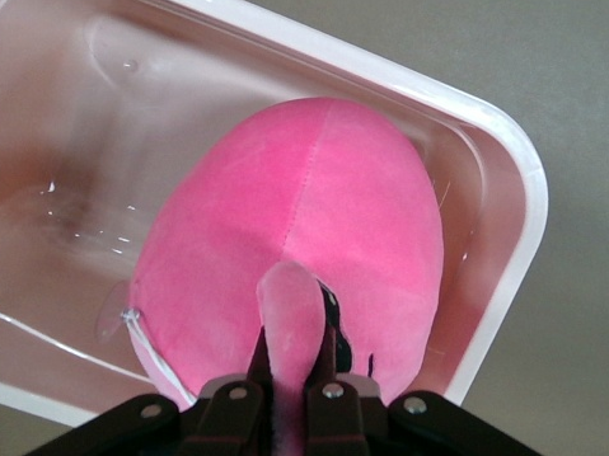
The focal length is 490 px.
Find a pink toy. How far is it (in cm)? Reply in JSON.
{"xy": [314, 193], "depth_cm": 19.4}
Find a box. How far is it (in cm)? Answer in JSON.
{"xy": [85, 70], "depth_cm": 35.7}
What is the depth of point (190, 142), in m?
0.379
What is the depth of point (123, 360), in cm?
30.7
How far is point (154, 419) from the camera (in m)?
0.106
